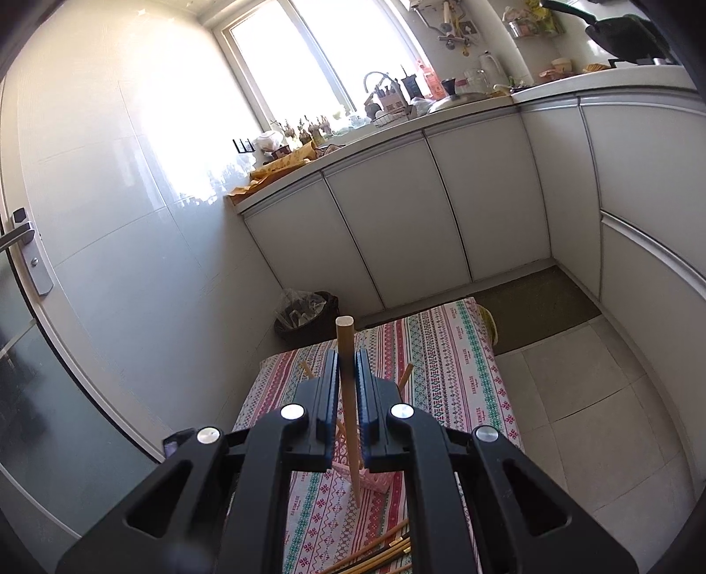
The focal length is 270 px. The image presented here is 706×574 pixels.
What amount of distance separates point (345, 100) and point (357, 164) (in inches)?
30.17

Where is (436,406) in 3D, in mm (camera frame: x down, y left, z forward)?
(196, -152, 423)

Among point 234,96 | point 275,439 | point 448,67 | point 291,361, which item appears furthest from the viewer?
point 234,96

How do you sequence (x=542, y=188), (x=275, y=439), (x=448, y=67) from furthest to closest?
(x=448, y=67) → (x=542, y=188) → (x=275, y=439)

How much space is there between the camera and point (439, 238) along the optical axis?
0.986m

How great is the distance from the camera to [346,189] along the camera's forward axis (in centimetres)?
94.6

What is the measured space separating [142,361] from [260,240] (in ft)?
2.371

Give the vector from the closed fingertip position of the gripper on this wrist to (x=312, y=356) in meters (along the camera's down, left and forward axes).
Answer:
(0.131, 0.096, 0.567)

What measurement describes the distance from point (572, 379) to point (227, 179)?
1.459m

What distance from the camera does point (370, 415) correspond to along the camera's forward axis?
0.074m

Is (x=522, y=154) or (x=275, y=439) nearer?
(x=275, y=439)

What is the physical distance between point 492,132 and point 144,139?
1203 mm

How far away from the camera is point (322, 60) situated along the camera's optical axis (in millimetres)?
1183

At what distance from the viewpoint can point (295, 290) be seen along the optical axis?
46.37 inches

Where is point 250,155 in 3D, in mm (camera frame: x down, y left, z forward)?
(-733, 524, 1256)

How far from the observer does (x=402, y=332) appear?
2.078 ft

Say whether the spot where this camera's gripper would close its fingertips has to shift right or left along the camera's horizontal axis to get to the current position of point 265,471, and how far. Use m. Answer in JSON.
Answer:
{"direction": "left", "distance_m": 0.020}

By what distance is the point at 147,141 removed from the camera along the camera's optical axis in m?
0.620

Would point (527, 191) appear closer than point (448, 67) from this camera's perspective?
Yes

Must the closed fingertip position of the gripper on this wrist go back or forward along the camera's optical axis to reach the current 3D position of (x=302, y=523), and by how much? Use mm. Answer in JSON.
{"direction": "forward", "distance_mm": 182}

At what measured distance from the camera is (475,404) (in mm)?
388

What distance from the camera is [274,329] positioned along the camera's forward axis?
1066mm

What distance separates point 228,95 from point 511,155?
1484mm

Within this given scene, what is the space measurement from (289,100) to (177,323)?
144.5 cm

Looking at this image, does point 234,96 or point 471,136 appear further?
point 234,96

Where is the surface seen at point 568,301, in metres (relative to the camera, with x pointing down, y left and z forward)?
(0.035, -0.839, 0.786)

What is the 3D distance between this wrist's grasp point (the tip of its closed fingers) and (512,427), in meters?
0.353
